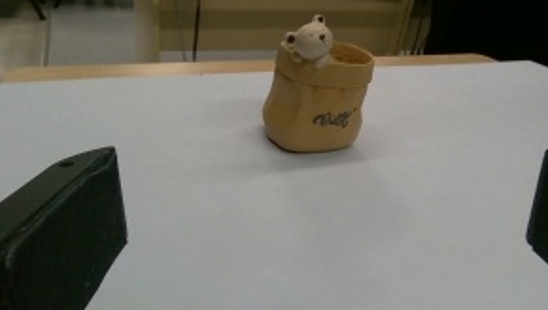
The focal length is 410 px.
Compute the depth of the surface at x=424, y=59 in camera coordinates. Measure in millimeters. 676 millimeters
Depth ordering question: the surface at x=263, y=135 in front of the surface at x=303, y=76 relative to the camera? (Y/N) N
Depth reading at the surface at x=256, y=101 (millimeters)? 419 millimeters
